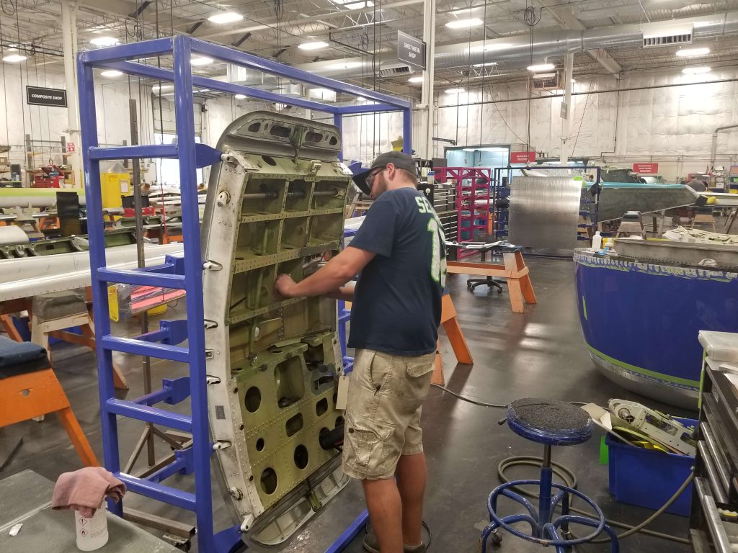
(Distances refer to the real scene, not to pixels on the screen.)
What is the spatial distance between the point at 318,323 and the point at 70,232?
475 centimetres

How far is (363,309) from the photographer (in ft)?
7.41

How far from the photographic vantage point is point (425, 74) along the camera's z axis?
819 centimetres

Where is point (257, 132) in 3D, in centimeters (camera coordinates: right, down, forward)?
(-43, -56, 209)

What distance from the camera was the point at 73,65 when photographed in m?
10.1

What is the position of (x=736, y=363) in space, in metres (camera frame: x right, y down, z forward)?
(1.33, 0.31, 1.96)

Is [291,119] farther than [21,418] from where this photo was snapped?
No

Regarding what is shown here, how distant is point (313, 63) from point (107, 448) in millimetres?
14534

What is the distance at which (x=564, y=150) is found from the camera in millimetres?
14609

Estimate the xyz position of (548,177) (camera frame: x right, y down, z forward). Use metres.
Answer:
(3.50, -1.94, 10.62)

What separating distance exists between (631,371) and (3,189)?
29.5 feet

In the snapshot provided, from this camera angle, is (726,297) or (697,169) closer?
(726,297)

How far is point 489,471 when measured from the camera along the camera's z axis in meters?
3.29

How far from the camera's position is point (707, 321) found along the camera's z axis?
3.68 meters

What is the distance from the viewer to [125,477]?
2.27 meters

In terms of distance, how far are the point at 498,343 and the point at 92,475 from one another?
478 centimetres

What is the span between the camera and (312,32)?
15641mm

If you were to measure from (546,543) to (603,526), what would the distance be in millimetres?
285

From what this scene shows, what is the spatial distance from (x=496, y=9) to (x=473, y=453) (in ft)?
43.0

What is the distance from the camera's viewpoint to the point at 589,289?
174 inches

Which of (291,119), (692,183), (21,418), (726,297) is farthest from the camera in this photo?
(692,183)

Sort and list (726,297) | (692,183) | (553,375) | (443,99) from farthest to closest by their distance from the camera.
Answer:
(443,99) > (692,183) > (553,375) > (726,297)

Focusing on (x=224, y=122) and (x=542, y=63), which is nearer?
(x=542, y=63)
